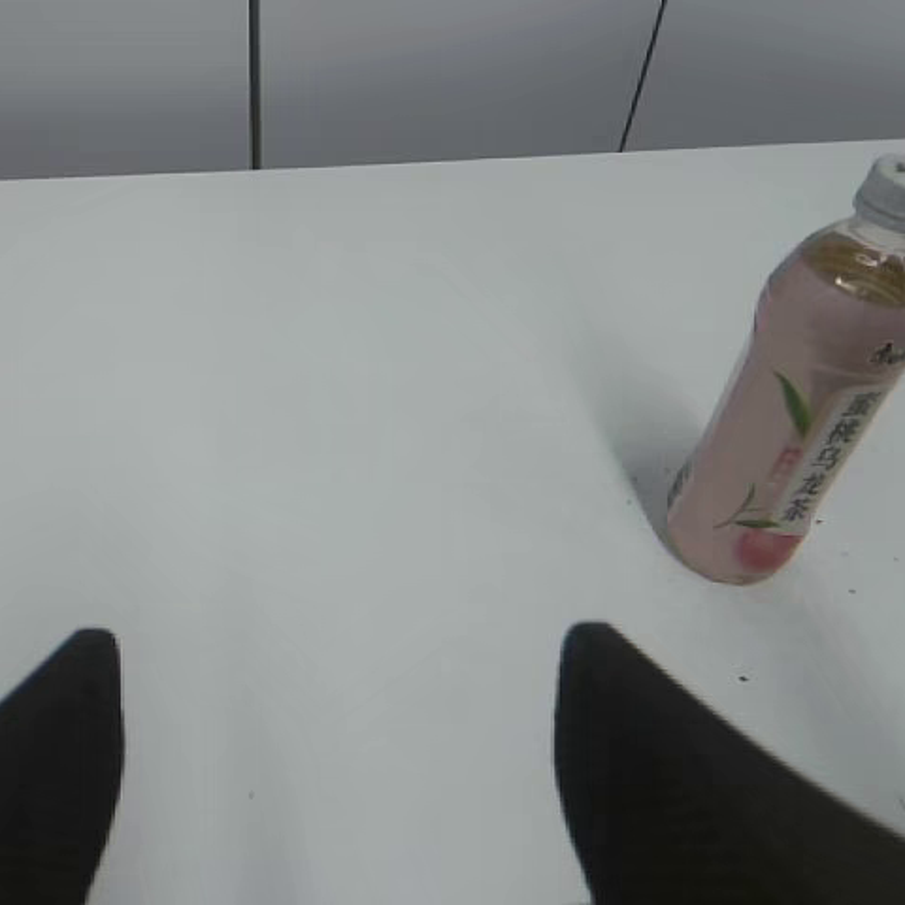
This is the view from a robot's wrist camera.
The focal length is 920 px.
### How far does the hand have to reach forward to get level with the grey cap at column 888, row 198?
Roughly 25.1 cm.

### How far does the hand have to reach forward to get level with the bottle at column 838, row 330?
Roughly 25.2 cm.

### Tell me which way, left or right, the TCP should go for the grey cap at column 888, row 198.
Right for the grey cap at column 888, row 198.

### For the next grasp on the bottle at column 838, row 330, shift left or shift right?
I'd say right.

